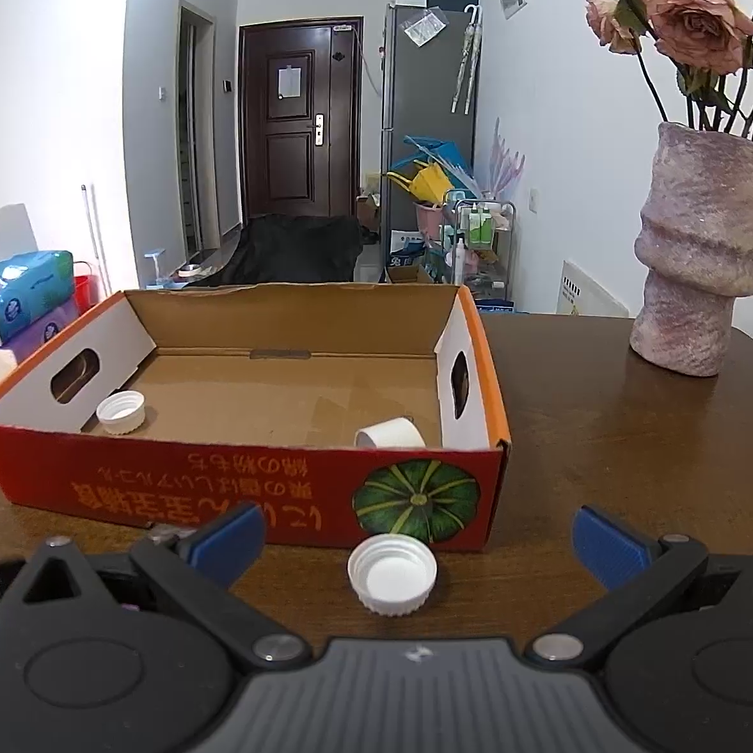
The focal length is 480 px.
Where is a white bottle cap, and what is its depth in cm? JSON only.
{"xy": [392, 575], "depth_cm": 21.0}
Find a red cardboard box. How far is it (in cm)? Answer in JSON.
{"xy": [196, 484], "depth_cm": 21.2}
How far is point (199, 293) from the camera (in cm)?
39.0
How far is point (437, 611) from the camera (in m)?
0.209
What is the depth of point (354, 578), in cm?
20.6
